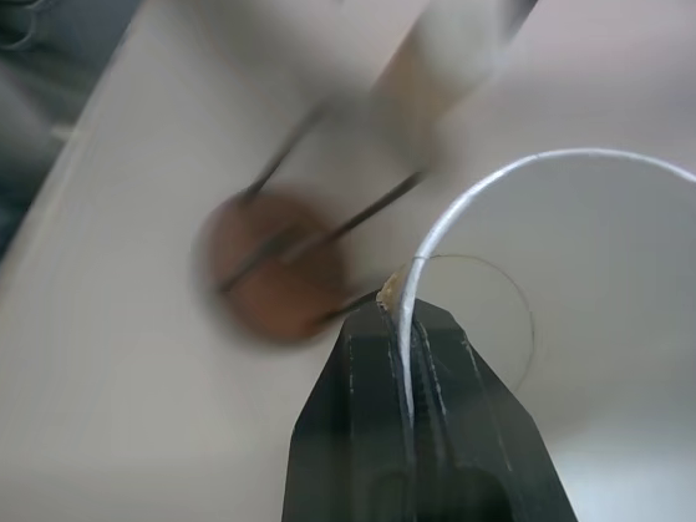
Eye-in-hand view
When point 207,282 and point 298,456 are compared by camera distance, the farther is point 207,282.
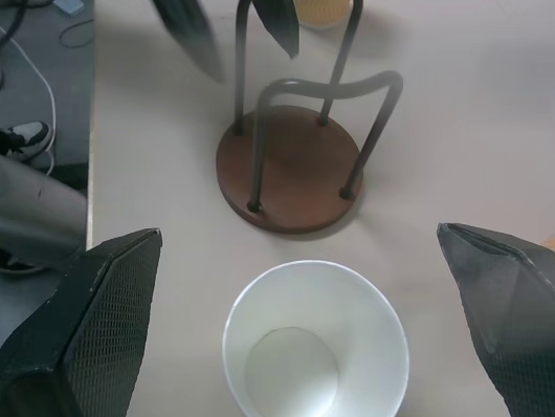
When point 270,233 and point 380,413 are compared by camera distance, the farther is point 270,233.
